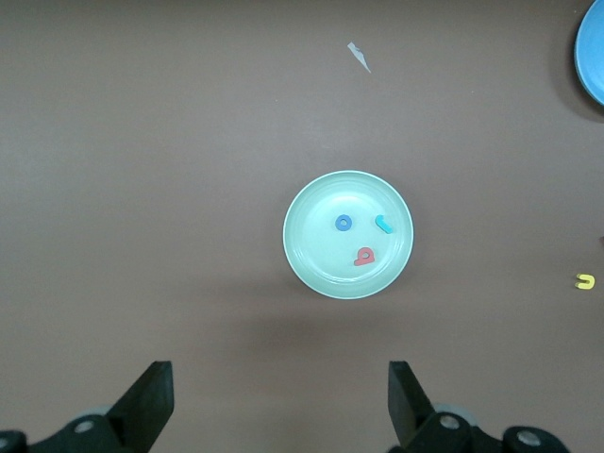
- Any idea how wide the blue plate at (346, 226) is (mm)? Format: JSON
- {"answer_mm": 196}
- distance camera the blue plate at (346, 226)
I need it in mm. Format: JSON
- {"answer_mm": 572}
